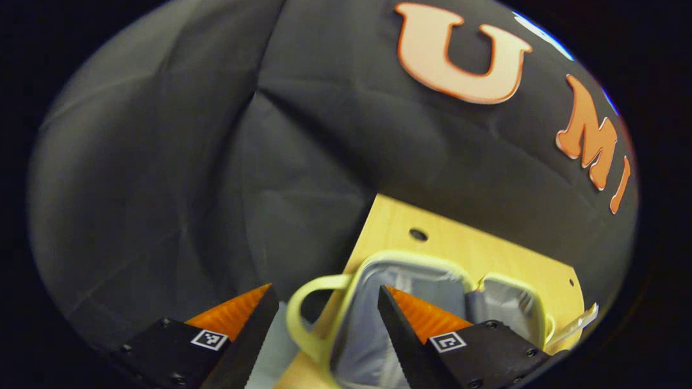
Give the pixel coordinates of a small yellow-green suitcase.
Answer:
(370, 363)

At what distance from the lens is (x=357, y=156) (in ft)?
1.84

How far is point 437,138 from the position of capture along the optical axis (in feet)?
1.46

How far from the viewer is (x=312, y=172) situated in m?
0.61

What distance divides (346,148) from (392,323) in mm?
511

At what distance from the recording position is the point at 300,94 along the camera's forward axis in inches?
19.59

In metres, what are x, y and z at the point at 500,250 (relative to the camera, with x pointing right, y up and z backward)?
(0.446, -0.170, -0.444)

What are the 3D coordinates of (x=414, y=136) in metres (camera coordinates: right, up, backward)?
(0.170, 0.163, -0.472)

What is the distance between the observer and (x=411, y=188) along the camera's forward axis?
0.55 meters

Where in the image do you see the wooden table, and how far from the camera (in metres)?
[471,245], 0.448 metres

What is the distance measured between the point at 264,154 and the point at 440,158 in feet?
1.65

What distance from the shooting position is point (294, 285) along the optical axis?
2.369ft

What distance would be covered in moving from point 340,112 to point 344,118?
0.02 metres

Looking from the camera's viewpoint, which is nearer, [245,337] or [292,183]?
[245,337]

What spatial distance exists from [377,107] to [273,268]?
71.0cm

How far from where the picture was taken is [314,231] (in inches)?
26.63

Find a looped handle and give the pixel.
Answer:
[294, 316]

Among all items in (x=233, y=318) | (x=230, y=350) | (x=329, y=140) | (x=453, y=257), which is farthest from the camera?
(x=329, y=140)

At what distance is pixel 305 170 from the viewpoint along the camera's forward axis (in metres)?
0.61

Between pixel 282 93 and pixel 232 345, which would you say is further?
pixel 282 93
